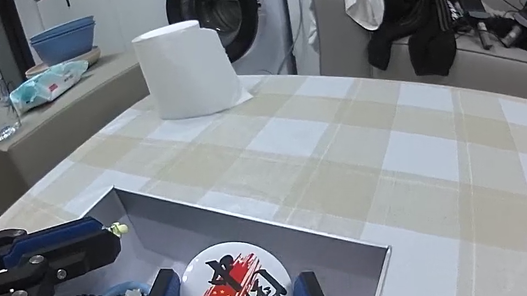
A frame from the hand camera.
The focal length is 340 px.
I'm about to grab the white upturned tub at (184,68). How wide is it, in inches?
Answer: 4.6 in
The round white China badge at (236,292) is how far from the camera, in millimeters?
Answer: 119 mm
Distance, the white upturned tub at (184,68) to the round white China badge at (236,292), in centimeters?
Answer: 35.9 cm
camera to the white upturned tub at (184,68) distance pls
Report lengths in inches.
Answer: 16.2 in
